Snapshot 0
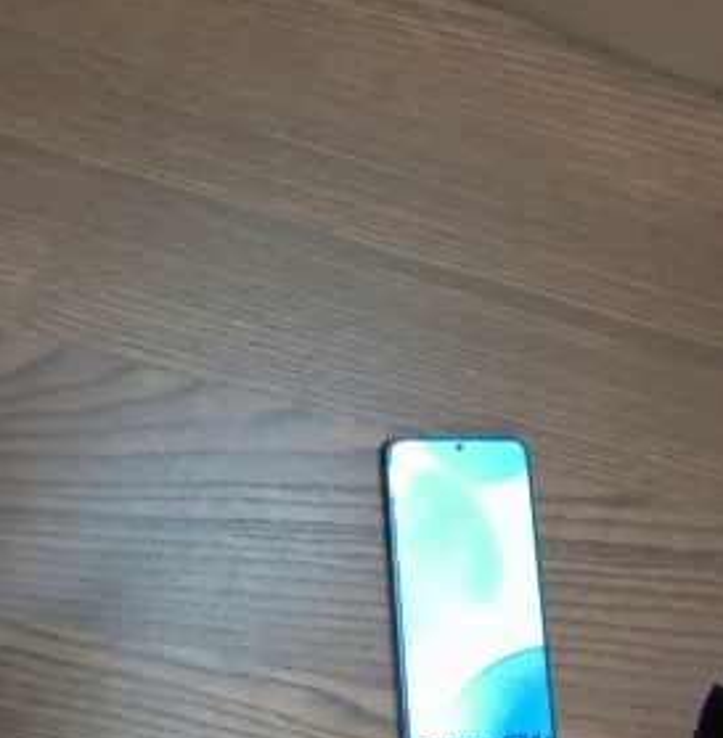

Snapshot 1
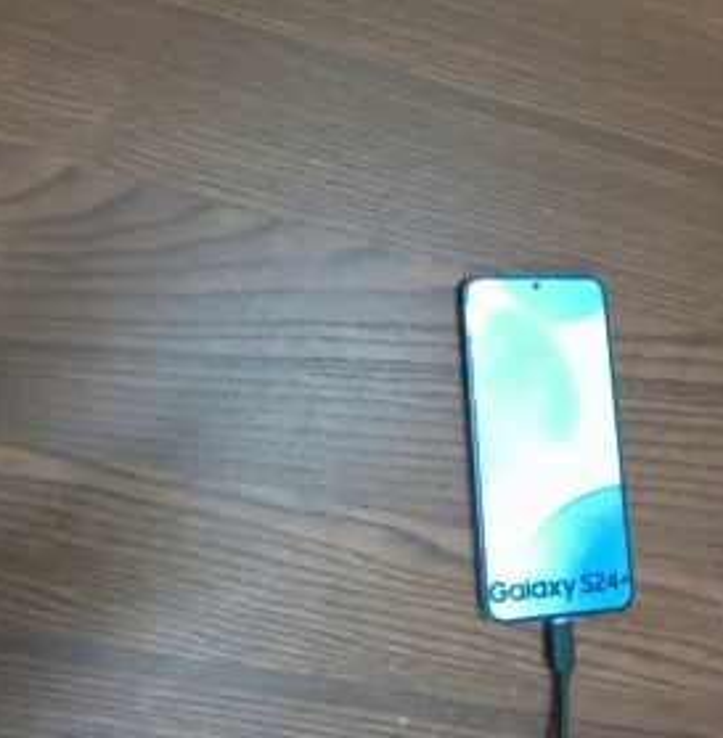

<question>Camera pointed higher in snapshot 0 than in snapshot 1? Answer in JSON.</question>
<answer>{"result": "yes"}</answer>
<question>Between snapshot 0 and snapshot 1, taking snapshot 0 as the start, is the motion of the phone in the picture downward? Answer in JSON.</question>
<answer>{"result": "no"}</answer>
